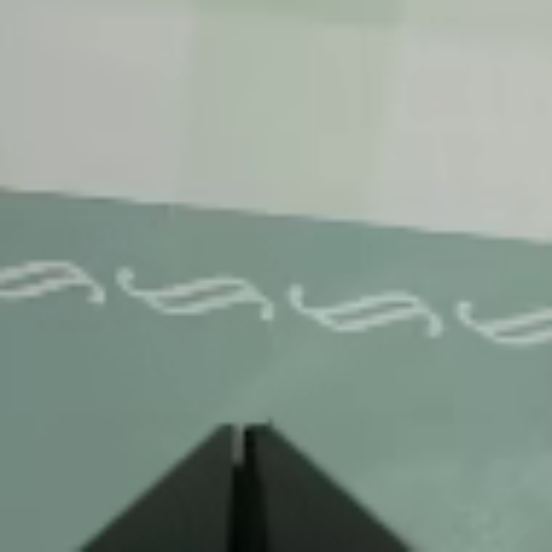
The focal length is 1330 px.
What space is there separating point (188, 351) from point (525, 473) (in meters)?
0.083

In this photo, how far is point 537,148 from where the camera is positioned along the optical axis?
28.5 centimetres

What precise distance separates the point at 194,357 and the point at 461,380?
6.0 centimetres

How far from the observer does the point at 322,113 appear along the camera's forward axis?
0.279 meters

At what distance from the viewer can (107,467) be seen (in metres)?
0.304

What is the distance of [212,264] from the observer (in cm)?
28.8

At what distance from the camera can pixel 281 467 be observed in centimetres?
17.8

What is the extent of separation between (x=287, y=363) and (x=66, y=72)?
8.0 centimetres

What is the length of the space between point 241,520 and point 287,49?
0.423 ft

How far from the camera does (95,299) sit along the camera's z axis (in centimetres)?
28.9

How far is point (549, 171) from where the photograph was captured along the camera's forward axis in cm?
28.6

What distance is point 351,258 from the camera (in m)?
0.291

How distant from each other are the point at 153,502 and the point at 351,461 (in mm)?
147

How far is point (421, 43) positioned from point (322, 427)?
0.293 feet

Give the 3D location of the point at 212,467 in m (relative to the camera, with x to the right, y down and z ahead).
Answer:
(-0.009, 0.025, 0.178)

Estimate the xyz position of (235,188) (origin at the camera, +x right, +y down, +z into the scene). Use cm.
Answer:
(-0.9, -1.9, 28.2)

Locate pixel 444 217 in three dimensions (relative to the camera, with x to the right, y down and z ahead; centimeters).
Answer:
(3.6, -1.3, 28.9)

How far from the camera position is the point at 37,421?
0.299m
